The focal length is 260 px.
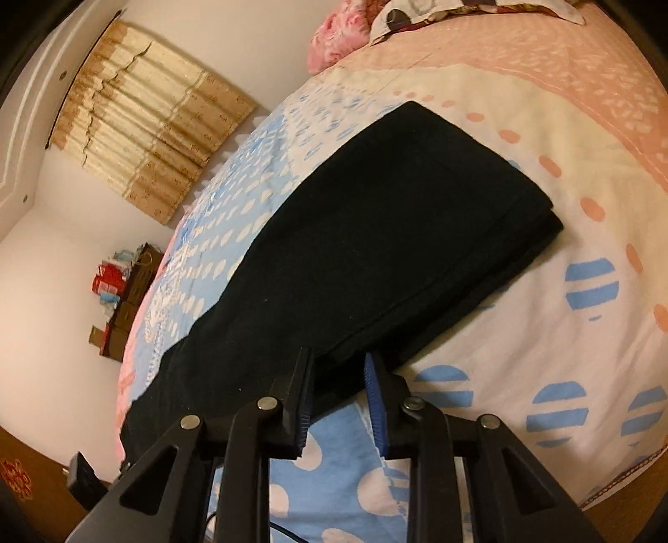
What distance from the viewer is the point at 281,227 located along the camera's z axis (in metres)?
0.160

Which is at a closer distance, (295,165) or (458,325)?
(458,325)

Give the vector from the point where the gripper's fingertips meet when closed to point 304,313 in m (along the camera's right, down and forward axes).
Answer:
(-0.020, -0.021, 0.016)

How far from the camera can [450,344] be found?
10.7 cm

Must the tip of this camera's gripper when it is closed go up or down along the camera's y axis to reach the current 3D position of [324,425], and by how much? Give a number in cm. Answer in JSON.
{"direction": "down", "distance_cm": 4.3}

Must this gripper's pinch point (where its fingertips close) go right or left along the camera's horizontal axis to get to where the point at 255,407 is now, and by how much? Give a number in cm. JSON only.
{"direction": "left", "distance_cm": 2.8}

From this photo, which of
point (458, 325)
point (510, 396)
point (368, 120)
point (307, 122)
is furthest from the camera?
point (307, 122)

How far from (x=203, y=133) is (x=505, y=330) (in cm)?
241.8

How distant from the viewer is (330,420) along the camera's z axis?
0.130 meters

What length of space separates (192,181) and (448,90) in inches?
95.75

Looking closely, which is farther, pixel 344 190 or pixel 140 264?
pixel 140 264

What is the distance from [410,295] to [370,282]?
0.074 feet

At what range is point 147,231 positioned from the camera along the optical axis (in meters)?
2.179

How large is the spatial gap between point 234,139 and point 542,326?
243.5cm

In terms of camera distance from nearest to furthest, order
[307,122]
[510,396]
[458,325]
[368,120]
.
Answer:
[510,396] < [458,325] < [368,120] < [307,122]

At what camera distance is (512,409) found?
0.080m

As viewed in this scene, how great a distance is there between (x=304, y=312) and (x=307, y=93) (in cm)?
79.0

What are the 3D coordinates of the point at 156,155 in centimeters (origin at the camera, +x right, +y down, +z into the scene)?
(-163.1, -118.7, 166.3)

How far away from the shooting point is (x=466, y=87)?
0.142 metres

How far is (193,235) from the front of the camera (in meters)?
0.642

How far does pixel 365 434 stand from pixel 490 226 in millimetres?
117

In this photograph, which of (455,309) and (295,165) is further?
(295,165)

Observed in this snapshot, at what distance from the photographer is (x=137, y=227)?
2.099 m

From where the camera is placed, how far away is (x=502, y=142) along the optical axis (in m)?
0.109

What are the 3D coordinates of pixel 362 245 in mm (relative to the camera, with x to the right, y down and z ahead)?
(13, -22, 132)

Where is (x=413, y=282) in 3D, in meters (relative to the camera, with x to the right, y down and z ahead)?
(0.035, -0.002, 0.112)

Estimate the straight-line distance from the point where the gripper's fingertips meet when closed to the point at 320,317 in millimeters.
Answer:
24
